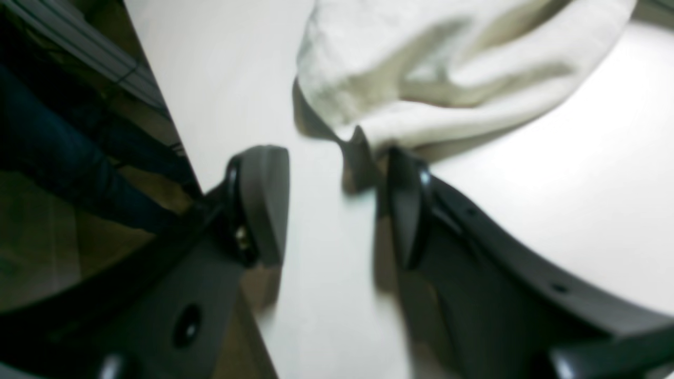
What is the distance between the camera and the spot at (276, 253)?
0.092 m
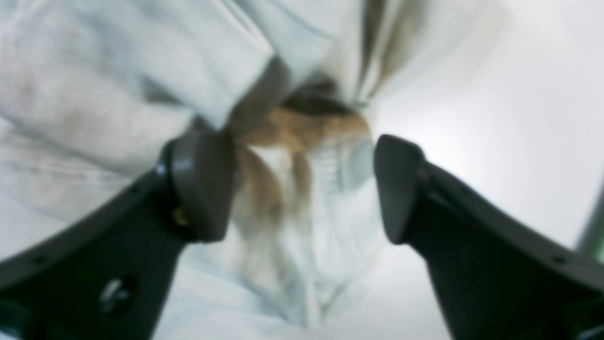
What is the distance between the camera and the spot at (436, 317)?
0.158 m
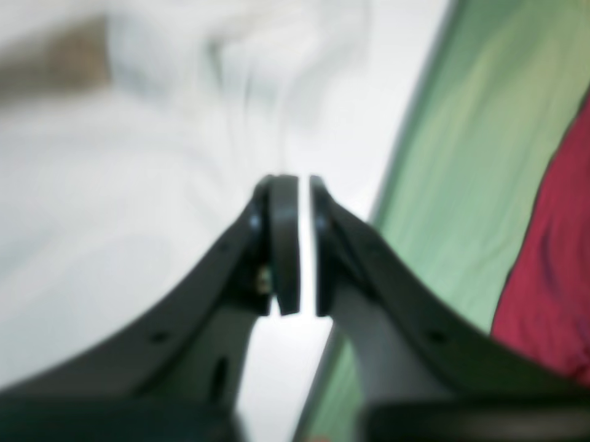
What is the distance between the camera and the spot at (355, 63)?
0.212 m
